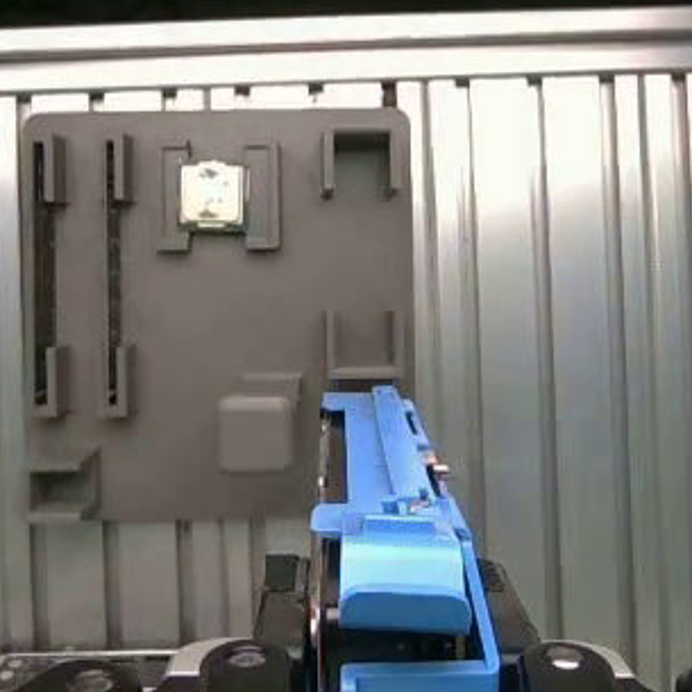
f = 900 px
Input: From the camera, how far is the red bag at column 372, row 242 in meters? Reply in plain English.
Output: There isn't a red bag in this view.
Input: Measured side to side, is the grey fixture plate at column 137, row 445 larger than 0.086 m? True or false?
Output: True
